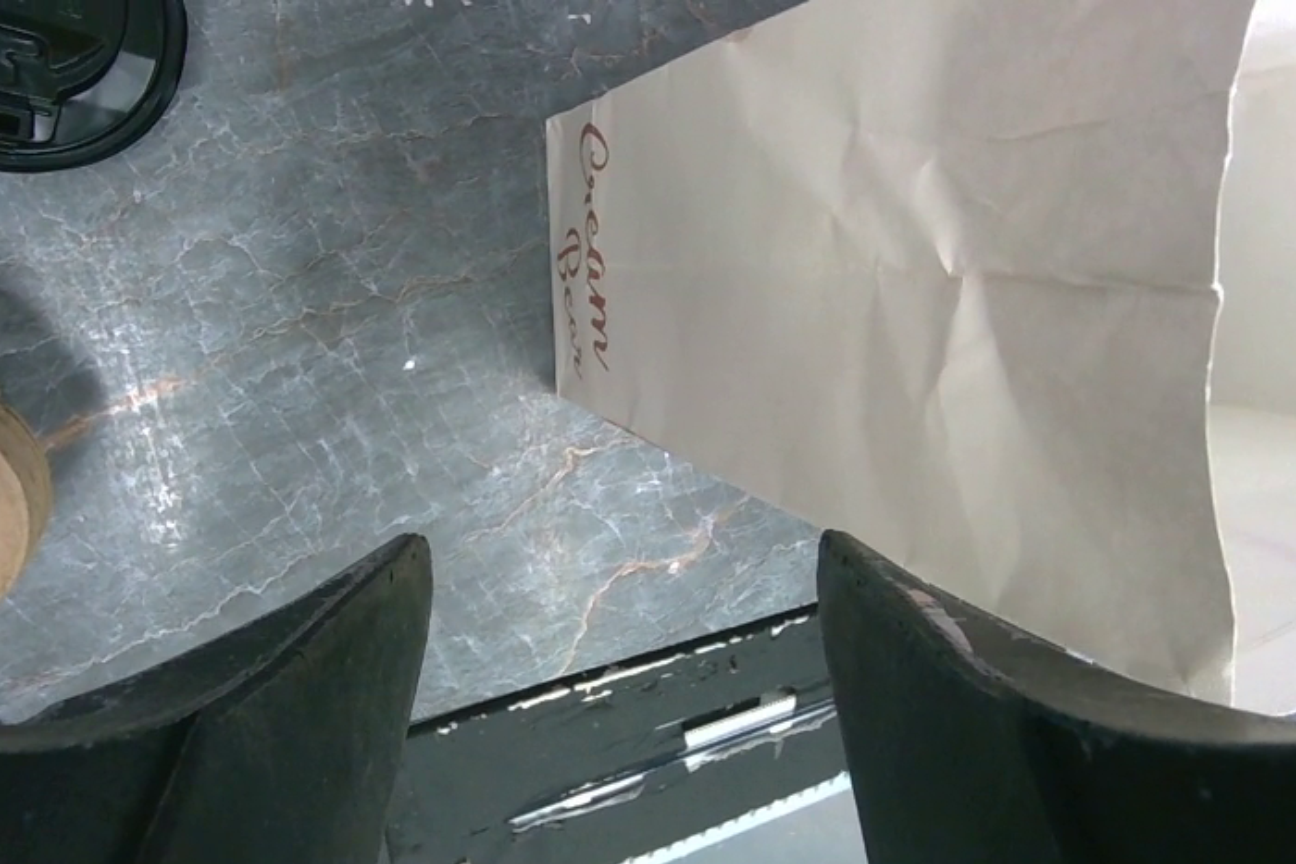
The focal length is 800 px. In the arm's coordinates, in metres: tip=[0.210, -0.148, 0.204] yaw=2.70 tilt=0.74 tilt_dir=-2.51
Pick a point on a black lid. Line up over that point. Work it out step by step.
Black lid: pixel (21, 84)
Going straight down, the gripper lands at: (429, 384)
Gap right in the picture ≈ -0.116 m
Gap up in the picture ≈ 0.103 m
Picture right, in the arm's axes = (cos(yaw), sin(yaw)) = (cos(2.70), sin(2.70)) = (-0.904, 0.427)
Picture up, in the arm's axes = (-sin(yaw), cos(yaw)) = (-0.427, -0.904)
Move = gap right × picture right + gap up × picture up = -0.116 × (-0.904, 0.427) + 0.103 × (-0.427, -0.904) = (0.061, -0.143) m
Goal = tip + move = (0.210, -0.148) + (0.061, -0.143) = (0.271, -0.291) m
Distance to move = √(0.061² + (-0.143)²) = 0.155 m
Lined up already (within 0.02 m)? 0.155 ≥ 0.02, so no
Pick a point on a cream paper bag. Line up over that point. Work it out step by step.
Cream paper bag: pixel (887, 245)
Going straight down, the gripper lands at: (429, 384)
Gap right in the picture ≈ 0.054 m
Gap up in the picture ≈ 0.054 m
Picture right, in the arm's axes = (cos(yaw), sin(yaw)) = (cos(2.70), sin(2.70)) = (-0.904, 0.427)
Picture up, in the arm's axes = (-sin(yaw), cos(yaw)) = (-0.427, -0.904)
Move = gap right × picture right + gap up × picture up = 0.054 × (-0.904, 0.427) + 0.054 × (-0.427, -0.904) = (-0.072, -0.026) m
Goal = tip + move = (0.210, -0.148) + (-0.072, -0.026) = (0.138, -0.174) m
Distance to move = √((-0.072)² + (-0.026)²) = 0.077 m
Lined up already (within 0.02 m)? 0.077 ≥ 0.02, so no
